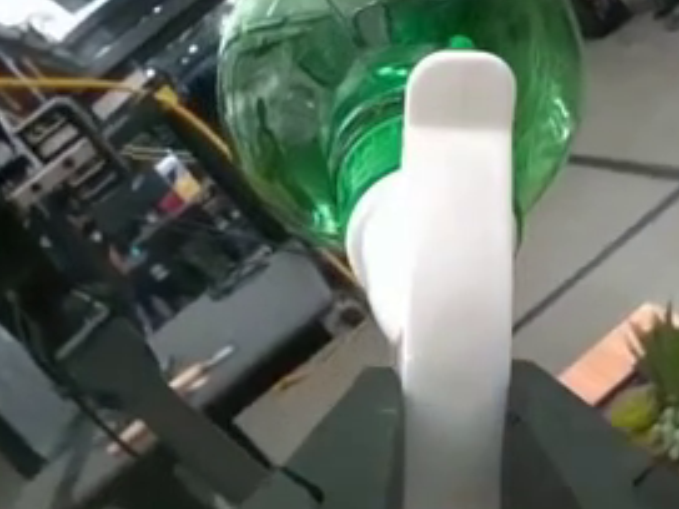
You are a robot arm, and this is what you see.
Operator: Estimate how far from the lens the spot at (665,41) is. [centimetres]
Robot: around 444.6 centimetres
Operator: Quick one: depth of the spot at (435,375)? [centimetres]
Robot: around 10.0 centimetres
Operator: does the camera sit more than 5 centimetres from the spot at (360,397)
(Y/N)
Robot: Y
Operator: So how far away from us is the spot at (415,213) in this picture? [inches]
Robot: around 4.1 inches
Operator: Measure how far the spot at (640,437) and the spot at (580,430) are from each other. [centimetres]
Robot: around 56.7 centimetres
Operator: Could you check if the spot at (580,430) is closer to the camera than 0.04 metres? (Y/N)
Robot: N
